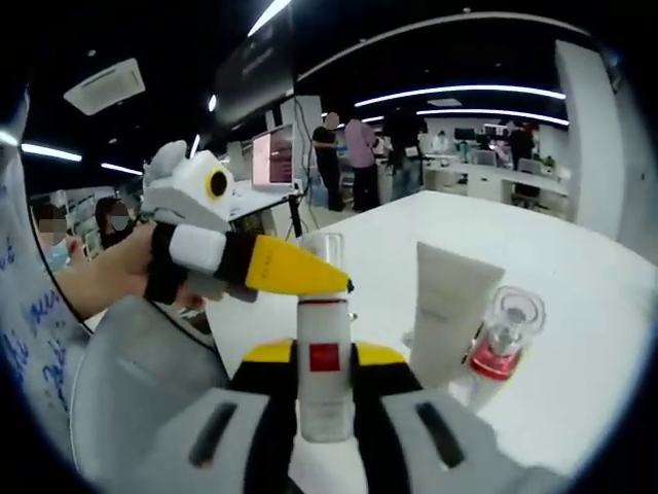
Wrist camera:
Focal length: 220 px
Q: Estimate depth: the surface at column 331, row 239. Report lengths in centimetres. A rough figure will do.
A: 13 centimetres
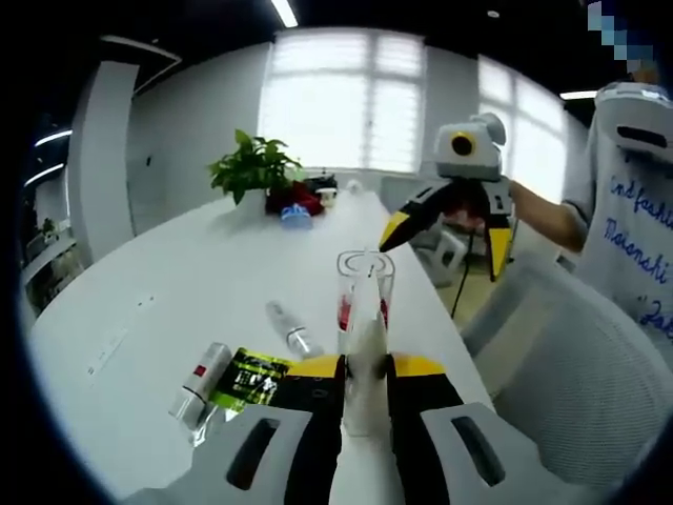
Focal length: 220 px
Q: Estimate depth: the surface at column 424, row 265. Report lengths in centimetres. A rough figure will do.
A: 138 centimetres
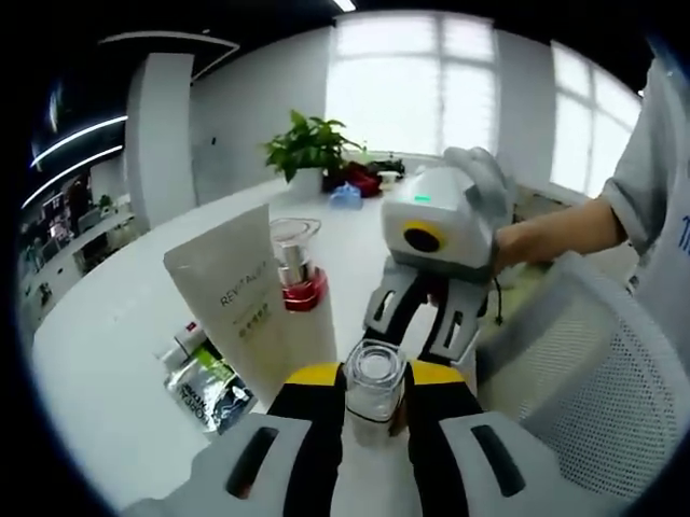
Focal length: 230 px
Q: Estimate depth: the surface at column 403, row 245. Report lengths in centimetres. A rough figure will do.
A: 15 centimetres
